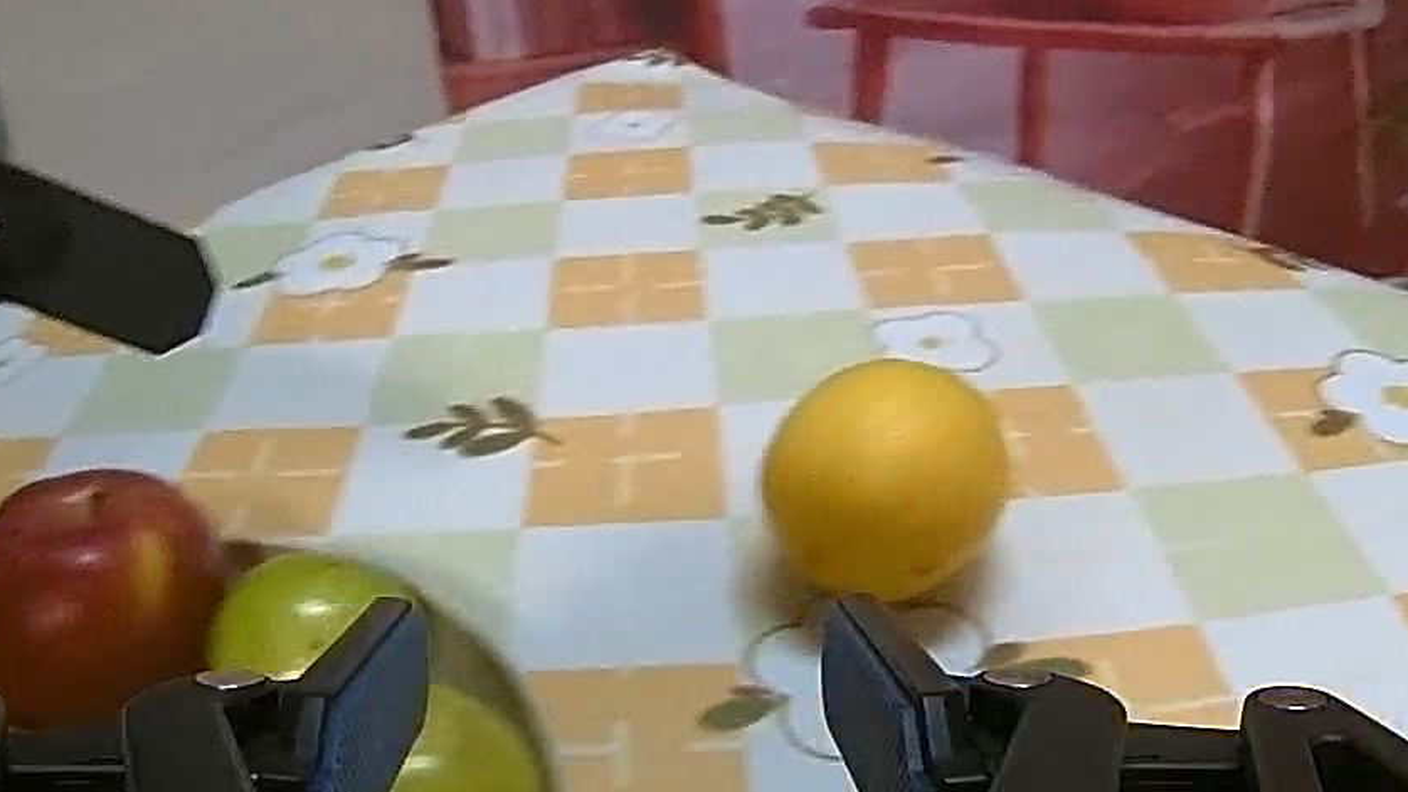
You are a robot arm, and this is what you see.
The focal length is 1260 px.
To move the apple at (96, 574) away from the middle of the image, do I slide it right or left? Answer in JSON.
=> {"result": "left"}
Suppose the picture is mirrored left-to-right. Is the lemon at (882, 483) then to the right or left of the apple? Answer in JSON.
=> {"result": "left"}
